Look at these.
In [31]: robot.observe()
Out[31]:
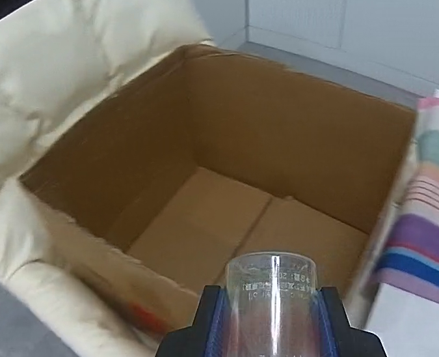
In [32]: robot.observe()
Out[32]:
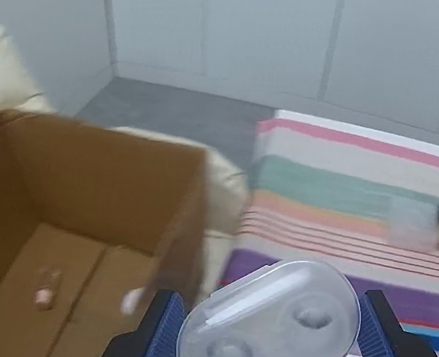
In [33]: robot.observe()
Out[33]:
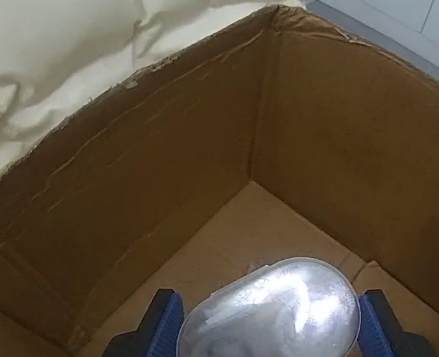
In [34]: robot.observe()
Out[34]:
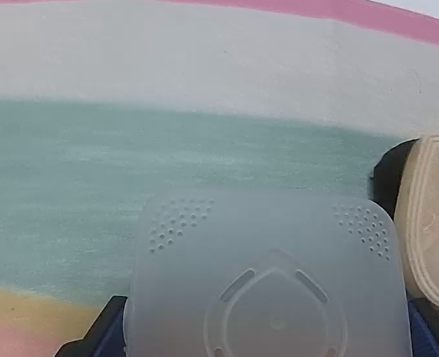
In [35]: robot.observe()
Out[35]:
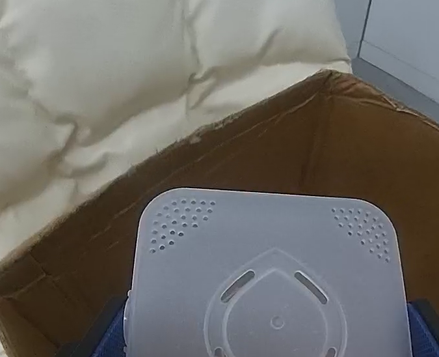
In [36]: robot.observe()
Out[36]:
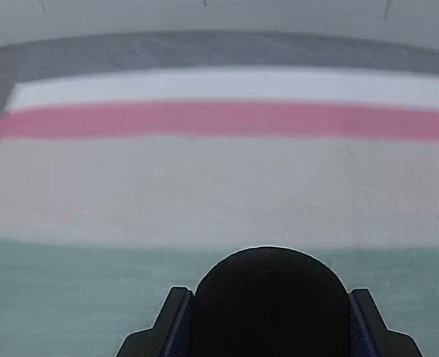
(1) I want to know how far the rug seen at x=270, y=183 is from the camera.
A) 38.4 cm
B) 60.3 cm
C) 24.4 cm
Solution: C
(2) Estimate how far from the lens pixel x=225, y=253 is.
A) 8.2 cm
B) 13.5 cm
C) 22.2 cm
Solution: C
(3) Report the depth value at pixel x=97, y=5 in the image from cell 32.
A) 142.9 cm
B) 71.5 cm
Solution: A
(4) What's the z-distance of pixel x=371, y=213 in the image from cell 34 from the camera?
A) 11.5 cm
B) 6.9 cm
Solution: A
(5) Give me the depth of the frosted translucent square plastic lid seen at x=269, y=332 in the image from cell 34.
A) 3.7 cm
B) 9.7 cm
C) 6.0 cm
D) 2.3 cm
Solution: B
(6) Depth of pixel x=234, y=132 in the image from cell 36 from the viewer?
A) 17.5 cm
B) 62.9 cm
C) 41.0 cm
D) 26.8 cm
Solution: D
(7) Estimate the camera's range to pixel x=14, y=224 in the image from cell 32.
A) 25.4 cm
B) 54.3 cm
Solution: B
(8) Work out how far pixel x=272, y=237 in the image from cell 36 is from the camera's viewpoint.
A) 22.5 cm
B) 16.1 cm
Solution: A
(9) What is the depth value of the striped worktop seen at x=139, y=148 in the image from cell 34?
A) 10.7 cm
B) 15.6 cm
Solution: B
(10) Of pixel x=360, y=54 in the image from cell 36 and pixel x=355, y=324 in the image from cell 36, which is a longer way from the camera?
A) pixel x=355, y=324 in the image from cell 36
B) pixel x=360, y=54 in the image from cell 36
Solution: B
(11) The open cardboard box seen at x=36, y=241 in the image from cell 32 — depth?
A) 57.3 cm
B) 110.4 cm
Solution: A
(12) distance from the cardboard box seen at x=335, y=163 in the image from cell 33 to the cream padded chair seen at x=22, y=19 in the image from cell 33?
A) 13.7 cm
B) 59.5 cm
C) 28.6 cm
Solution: C
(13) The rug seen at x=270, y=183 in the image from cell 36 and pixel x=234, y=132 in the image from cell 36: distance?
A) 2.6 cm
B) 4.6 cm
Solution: B
